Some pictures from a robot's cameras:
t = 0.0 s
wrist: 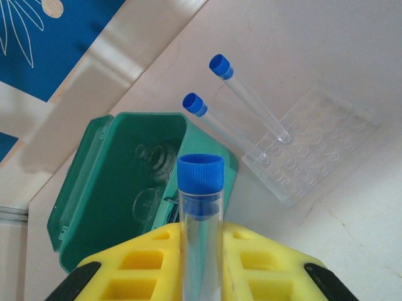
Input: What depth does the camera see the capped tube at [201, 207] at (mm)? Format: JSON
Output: {"value_mm": 77}
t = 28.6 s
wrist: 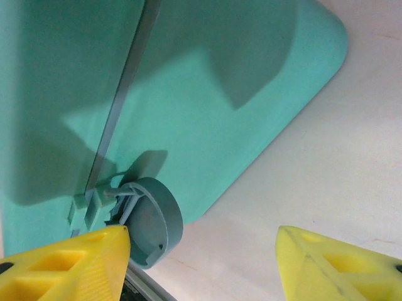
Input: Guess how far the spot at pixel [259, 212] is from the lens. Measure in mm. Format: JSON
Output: {"value_mm": 192}
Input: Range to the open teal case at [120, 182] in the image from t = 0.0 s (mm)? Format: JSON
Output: {"value_mm": 367}
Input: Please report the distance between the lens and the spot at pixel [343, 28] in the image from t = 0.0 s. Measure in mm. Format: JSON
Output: {"value_mm": 328}
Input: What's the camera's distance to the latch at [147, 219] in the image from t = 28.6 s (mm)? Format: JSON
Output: {"value_mm": 107}
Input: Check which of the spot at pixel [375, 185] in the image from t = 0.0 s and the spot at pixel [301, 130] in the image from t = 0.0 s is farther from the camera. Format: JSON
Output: {"value": "spot at pixel [301, 130] in the image from t = 0.0 s"}
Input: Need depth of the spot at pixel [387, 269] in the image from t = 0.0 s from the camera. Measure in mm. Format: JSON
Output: {"value_mm": 221}
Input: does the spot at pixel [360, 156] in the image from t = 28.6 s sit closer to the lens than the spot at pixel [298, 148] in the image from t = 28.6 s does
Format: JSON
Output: {"value": true}
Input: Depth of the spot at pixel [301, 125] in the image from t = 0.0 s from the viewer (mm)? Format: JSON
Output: {"value_mm": 316}
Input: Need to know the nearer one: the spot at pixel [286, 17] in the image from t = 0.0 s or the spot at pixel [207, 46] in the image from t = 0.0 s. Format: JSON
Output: {"value": "spot at pixel [286, 17] in the image from t = 0.0 s"}
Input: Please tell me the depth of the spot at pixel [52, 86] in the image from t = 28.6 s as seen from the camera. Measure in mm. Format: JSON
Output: {"value_mm": 61}
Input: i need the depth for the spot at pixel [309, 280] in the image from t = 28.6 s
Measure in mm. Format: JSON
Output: {"value_mm": 67}
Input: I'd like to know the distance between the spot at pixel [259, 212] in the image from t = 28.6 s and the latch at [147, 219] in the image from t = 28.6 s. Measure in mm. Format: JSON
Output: {"value_mm": 112}
